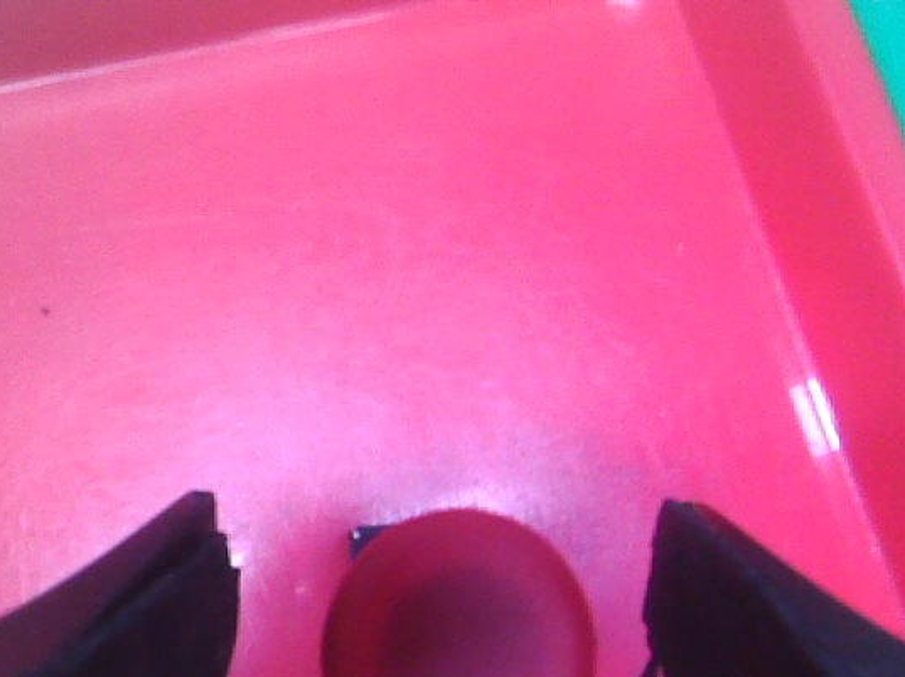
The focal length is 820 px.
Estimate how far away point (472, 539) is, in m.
0.118
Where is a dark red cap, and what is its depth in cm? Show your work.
Location: (462, 657)
Endpoints: (322, 655), (595, 655)
Size in pixels = 595 - 322 = 273 px
Real size: about 4.0 cm
Depth = focal length * real size / size in pixels = 820 * 4.0 / 273 = 12.0 cm
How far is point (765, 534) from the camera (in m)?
0.199
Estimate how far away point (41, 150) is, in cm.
20.3
